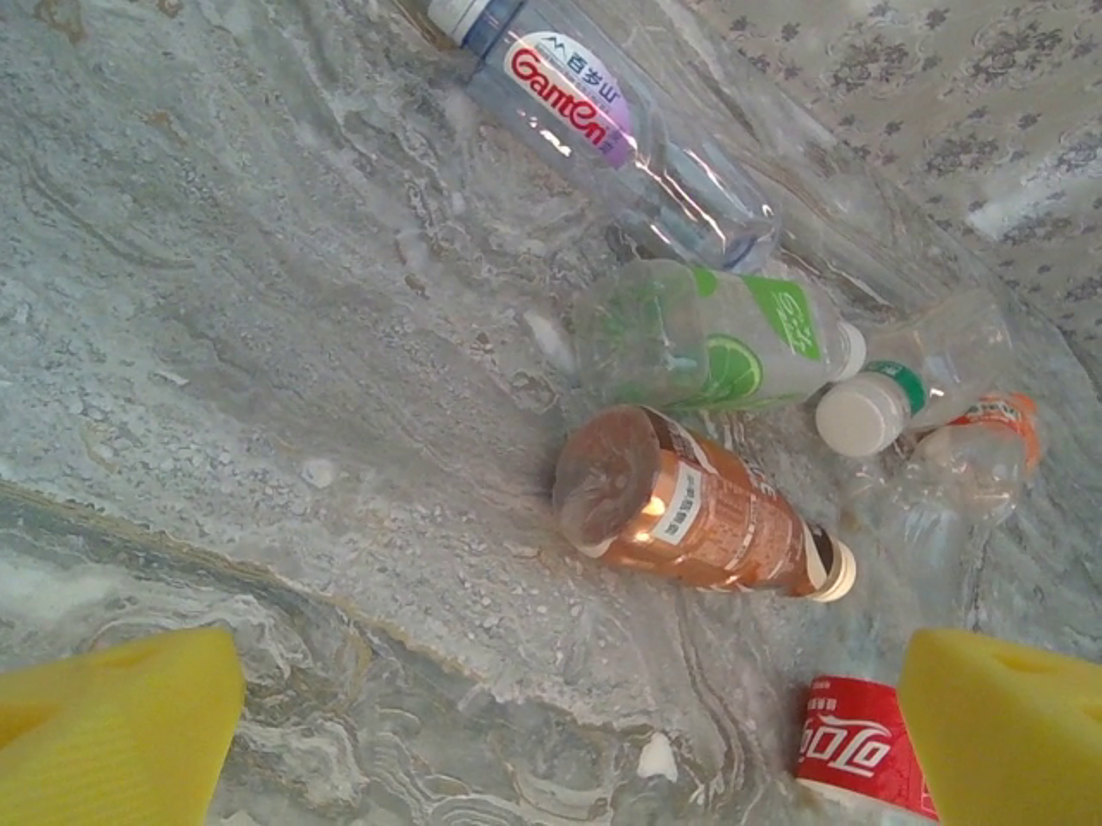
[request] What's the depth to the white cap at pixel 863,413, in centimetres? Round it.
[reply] around 34 cm
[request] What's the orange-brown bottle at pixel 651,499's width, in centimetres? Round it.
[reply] around 5 cm
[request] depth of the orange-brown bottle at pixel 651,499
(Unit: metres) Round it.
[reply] around 0.23 m
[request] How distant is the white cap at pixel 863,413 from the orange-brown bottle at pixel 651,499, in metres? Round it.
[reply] around 0.17 m
